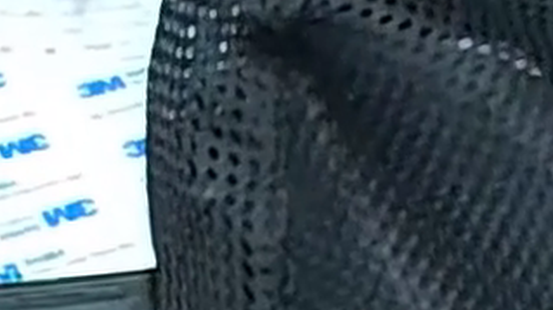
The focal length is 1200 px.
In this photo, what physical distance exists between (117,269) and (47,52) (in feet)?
0.275

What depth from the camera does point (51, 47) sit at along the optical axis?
1.094 ft

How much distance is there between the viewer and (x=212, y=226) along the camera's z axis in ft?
0.714

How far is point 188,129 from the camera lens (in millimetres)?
225

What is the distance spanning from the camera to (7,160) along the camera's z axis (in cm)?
29.9

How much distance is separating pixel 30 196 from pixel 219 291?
0.086 m

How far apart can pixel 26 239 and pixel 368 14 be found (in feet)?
0.339

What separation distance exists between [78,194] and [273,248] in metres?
0.091

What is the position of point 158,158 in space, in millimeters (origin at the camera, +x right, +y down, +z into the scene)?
(-22, 1, 230)

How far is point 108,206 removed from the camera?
0.942 feet

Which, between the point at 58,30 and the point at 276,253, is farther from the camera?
the point at 58,30

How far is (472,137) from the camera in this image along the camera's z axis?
8.77 inches

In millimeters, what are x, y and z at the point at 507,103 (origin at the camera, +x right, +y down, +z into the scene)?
(43, -10, 222)

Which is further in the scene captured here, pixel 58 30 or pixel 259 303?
pixel 58 30

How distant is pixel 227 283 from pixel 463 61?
2.34 inches

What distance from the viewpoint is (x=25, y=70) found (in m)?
0.327

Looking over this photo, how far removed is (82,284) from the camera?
27.1cm

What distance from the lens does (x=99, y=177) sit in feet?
0.965

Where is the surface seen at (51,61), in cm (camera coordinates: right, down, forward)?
(-6.1, -2.5, 33.1)
